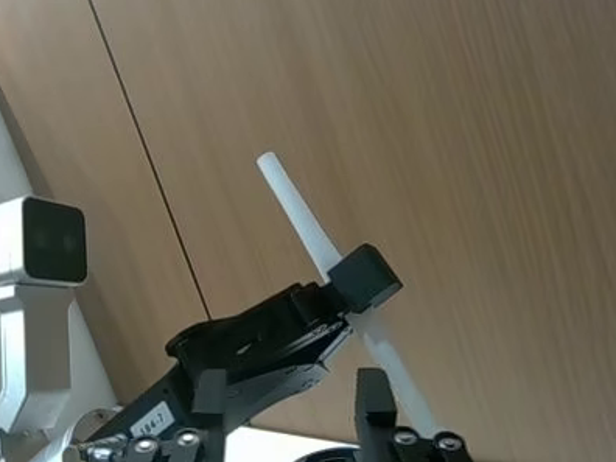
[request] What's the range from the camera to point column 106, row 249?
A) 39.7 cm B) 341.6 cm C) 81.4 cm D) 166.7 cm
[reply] C
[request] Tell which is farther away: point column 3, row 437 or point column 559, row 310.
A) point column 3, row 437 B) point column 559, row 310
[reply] B
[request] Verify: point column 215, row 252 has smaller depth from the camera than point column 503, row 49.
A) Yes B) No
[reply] B
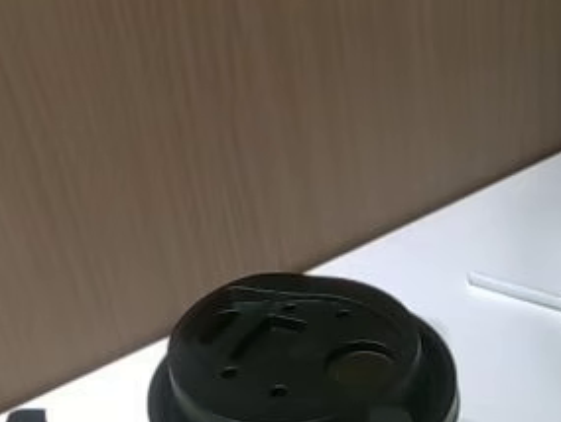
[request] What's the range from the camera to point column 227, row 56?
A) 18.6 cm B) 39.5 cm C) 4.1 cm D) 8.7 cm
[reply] B
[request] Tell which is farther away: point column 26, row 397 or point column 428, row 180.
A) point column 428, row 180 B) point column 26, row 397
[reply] A
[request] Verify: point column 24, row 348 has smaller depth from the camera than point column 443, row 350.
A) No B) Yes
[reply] A
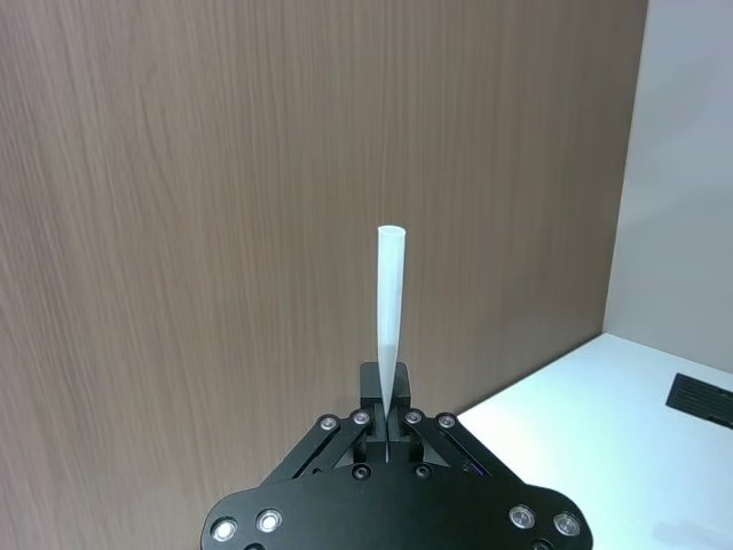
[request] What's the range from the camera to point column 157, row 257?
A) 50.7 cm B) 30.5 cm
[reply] B
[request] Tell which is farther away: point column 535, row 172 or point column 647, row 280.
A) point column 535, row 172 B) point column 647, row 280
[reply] B
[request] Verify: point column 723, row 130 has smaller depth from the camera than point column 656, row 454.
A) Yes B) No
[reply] B
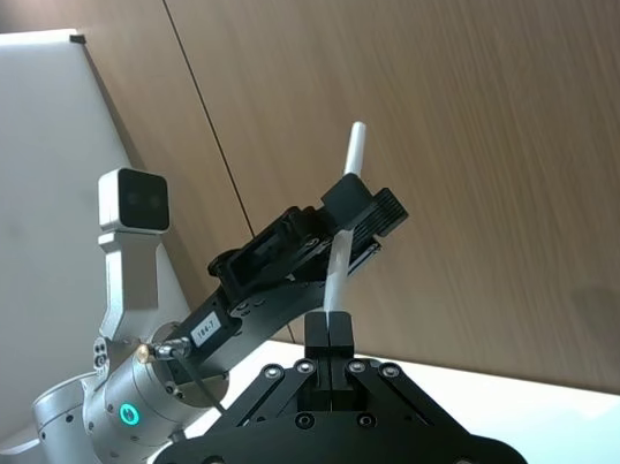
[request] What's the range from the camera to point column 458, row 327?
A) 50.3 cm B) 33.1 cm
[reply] A
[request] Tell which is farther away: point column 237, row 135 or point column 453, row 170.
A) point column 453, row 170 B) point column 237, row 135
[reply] B
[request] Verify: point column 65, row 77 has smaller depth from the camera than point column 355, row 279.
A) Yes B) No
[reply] B
